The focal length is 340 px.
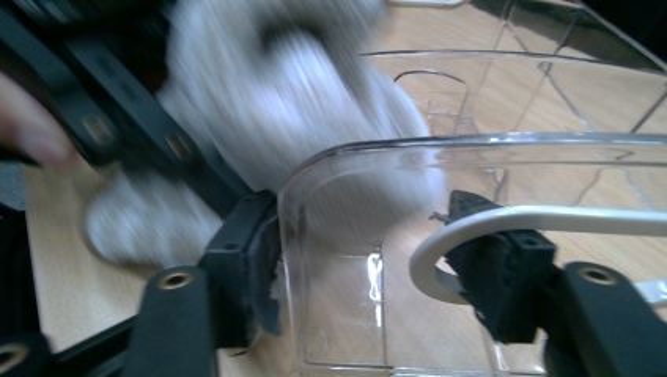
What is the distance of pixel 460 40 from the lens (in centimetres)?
45.9

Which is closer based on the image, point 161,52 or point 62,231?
point 161,52

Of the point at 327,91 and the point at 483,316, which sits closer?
the point at 483,316

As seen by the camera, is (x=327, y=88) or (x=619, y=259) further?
(x=619, y=259)

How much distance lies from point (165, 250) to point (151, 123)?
48mm

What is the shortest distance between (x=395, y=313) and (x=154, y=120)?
0.153 metres

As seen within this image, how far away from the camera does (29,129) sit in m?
0.111

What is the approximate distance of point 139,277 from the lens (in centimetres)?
19.8

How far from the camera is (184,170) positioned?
11.0 cm

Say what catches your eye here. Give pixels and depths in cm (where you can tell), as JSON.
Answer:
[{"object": "cloth", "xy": [276, 80], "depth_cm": 10.5}, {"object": "clear curved wall", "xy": [490, 165]}]

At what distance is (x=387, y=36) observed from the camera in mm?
454

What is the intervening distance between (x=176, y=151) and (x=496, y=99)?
34.8cm

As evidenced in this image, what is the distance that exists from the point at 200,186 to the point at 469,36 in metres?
0.473

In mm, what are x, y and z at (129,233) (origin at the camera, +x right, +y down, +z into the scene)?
(-76, 17, 127)

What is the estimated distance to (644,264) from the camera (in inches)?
8.85

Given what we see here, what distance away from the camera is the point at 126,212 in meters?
0.128

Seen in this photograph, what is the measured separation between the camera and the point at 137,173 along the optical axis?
12.3 cm

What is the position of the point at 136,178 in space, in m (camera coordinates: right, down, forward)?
(-0.072, -0.004, 0.125)
